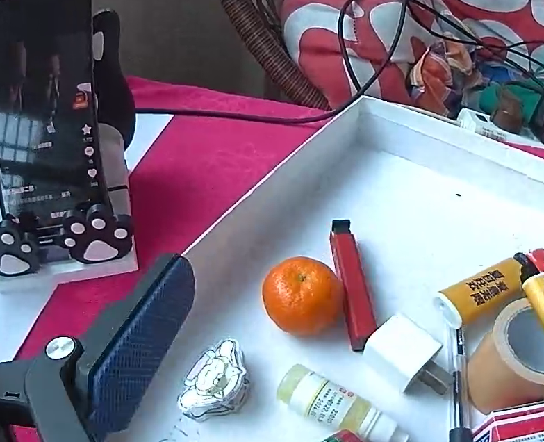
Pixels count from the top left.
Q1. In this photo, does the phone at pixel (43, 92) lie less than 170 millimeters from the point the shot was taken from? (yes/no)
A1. No.

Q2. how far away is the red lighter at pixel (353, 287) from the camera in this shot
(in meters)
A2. 0.220 meters, roughly.

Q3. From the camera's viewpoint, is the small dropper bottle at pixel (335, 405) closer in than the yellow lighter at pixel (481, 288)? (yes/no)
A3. Yes.

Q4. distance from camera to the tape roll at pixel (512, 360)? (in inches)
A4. Maybe 6.0 inches.

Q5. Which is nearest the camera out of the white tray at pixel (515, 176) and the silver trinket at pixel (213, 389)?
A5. The nearer one is the silver trinket.

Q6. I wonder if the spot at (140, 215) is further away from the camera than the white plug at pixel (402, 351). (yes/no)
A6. Yes.

